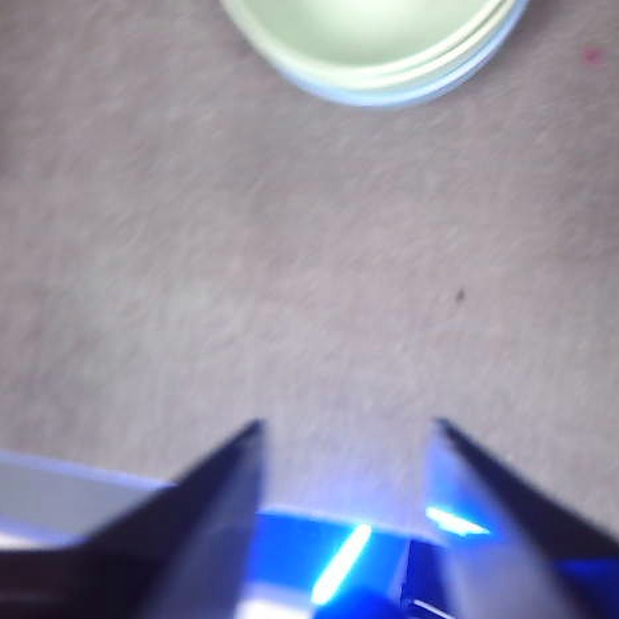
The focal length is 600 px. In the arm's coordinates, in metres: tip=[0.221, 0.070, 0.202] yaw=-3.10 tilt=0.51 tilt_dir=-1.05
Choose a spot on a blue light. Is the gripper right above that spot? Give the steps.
Blue light: pixel (448, 520)
Where the gripper would land: (443, 402)
Error right in the picture ~ 0.022 m
Error up in the picture ~ -0.003 m
Picture right, in the arm's axes = (cos(yaw), sin(yaw)) = (cos(-3.10), sin(-3.10)) = (-0.999, -0.042)
Picture up, in the arm's axes = (-sin(yaw), cos(yaw)) = (0.042, -0.999)
Move = error right * picture right + error up * picture up = 0.022 * (-0.999, -0.042) + (-0.003) * (0.042, -0.999) = (-0.022, 0.002) m
Goal = tip + move = (0.221, 0.070) + (-0.022, 0.002) = (0.199, 0.072) m
Distance to move = sqrt((-0.022)**2 + 0.002**2) = 0.022 m
Lined up (within 0.02 m)? 0.022 >= 0.02, so no
